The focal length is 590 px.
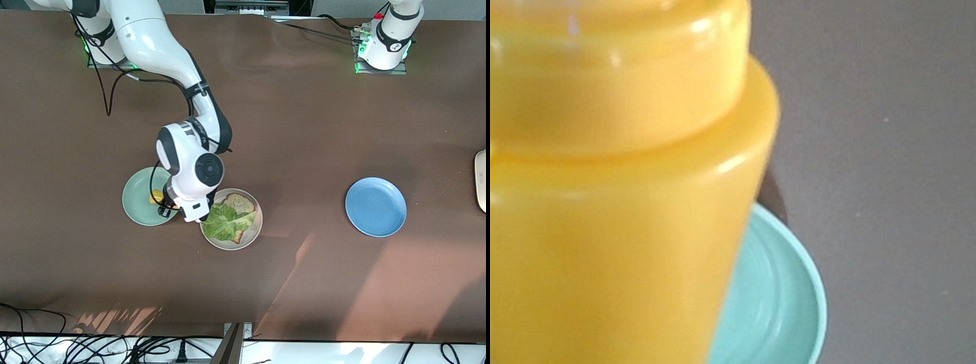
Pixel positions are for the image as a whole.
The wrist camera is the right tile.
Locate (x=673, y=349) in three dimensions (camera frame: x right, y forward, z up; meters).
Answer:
(-0.009, 0.089, -0.026)

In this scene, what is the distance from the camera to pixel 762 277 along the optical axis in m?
0.244

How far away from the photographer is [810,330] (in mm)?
248

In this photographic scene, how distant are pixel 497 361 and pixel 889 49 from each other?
0.167m

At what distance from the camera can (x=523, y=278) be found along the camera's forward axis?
0.238ft

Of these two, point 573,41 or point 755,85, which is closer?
point 573,41

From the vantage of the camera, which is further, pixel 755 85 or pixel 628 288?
pixel 755 85

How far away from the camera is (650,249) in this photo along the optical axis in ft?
0.272

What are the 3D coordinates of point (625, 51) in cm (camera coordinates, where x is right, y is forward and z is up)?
(-1.6, 8.6, 1.9)

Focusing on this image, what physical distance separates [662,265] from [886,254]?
0.201 m

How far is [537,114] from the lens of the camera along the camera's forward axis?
3.02 inches

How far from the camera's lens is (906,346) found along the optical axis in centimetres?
31.6

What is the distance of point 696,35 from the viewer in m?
0.169

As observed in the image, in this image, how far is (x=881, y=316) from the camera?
11.66 inches

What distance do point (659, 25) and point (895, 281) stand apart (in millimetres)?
213

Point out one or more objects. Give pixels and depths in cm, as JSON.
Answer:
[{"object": "yellow squeeze bottle", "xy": [581, 259], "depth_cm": 7.4}]

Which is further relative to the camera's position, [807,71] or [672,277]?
[807,71]
